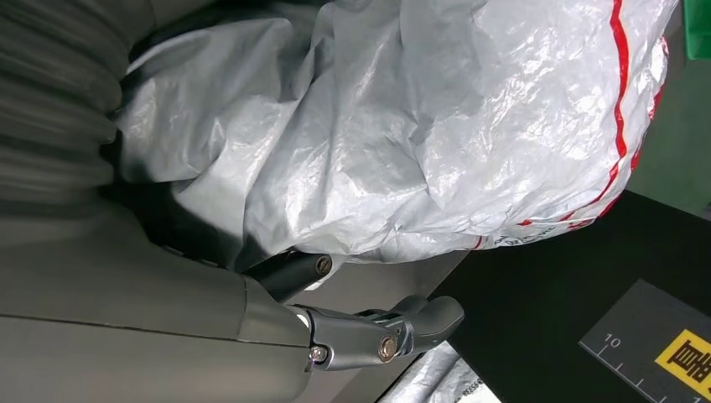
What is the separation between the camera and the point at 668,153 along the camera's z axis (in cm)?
28.9

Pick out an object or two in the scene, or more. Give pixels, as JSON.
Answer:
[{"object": "parcel", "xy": [437, 133]}]

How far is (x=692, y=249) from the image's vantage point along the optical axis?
7.15 inches

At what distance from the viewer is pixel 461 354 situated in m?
0.222

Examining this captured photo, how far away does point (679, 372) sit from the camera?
0.522ft
